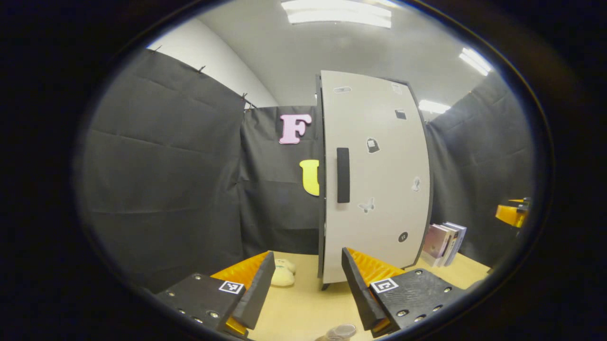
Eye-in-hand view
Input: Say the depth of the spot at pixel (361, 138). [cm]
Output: 42.8
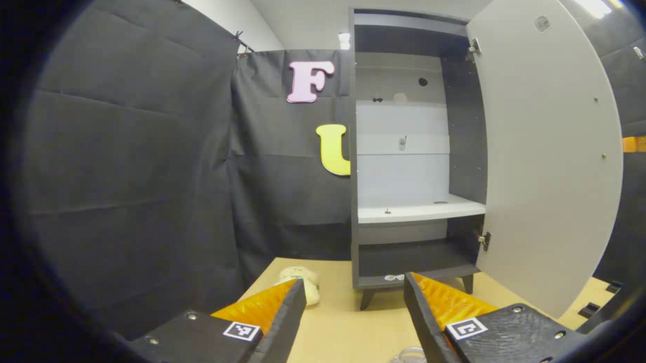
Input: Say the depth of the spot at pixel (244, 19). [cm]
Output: 181.1
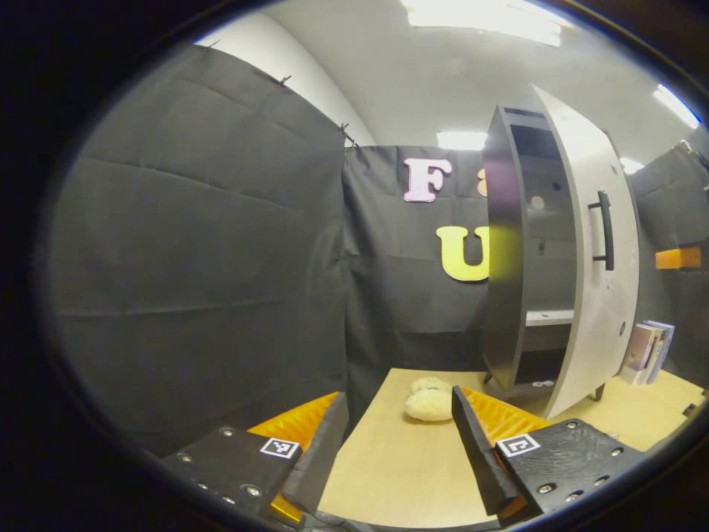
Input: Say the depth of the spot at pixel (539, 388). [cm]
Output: 37.9
